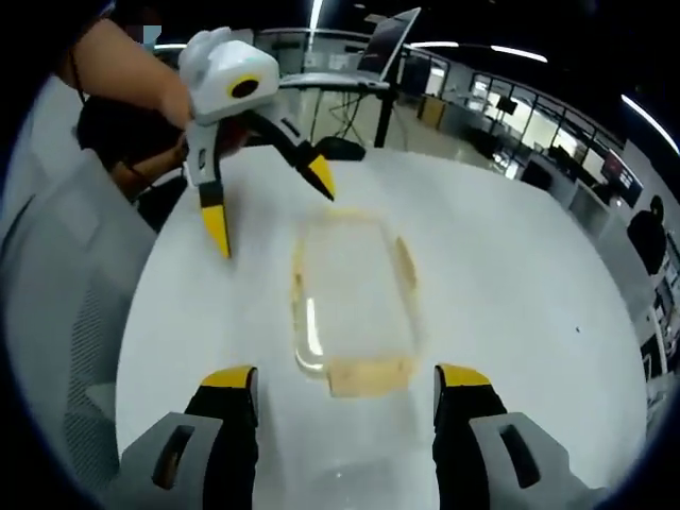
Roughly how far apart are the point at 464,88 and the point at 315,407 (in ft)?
17.857

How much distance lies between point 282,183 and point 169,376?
0.949 ft

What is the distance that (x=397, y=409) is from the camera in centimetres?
13.9

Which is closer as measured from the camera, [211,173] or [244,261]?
[211,173]

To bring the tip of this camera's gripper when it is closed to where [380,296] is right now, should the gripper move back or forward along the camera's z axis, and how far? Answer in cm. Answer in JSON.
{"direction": "forward", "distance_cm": 7.7}

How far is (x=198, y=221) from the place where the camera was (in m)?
0.242

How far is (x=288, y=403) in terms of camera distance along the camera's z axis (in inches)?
5.29

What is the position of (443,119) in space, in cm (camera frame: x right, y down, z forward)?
(197.1, -277.8, 344.2)

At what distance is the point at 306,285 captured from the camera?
0.203m

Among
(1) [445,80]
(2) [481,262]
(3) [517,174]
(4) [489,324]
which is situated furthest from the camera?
(1) [445,80]

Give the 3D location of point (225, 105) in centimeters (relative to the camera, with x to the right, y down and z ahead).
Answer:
(-9.5, -12.6, 13.1)

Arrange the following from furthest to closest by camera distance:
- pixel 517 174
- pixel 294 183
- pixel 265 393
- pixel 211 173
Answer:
1. pixel 517 174
2. pixel 294 183
3. pixel 211 173
4. pixel 265 393

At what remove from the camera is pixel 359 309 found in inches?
7.61

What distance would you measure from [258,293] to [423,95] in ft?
16.879

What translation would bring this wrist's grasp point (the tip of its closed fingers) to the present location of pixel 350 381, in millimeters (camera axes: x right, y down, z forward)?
(-6, 34, 23)

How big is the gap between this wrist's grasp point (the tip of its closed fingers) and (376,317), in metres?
0.066

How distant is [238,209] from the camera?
0.264m

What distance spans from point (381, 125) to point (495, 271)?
60.6 centimetres

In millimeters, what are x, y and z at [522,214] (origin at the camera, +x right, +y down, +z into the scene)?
(423, -112, 398)

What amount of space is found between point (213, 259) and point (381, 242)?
0.187m

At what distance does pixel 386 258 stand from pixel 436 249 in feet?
0.241

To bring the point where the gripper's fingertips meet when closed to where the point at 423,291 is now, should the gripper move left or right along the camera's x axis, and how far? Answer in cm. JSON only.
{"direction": "right", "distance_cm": 7.0}

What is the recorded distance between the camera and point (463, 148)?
3284mm

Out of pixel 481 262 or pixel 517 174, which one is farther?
pixel 517 174

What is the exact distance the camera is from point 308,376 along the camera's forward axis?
0.492 feet

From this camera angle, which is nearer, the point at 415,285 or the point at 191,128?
the point at 191,128

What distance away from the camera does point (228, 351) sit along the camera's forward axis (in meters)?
0.152
